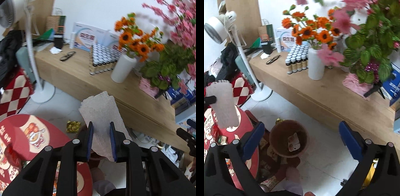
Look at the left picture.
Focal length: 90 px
1. What's the distance from my viewpoint to the spot at pixel (111, 82)?
roughly 587 mm
2. distance from the spot at pixel (111, 82) to the spot at pixel (39, 147)?
roughly 539 mm
3. How far back from the lens is the spot at pixel (97, 82)?
roughly 555 mm
4. Tell me how far into the scene the spot at pixel (65, 33) sits, measured from the camera.
roughly 725 mm
5. What depth would a depth sensor at the camera report for the spot at pixel (39, 147)?
roughly 290 mm
6. The spot at pixel (30, 143) and the spot at pixel (177, 104): which is further from the camera?
the spot at pixel (177, 104)
7. Give me the range from the camera to the spot at pixel (130, 103).
roughly 539 mm
8. From the spot at pixel (130, 103), how far is the spot at pixel (30, 143)?
roughly 572 mm
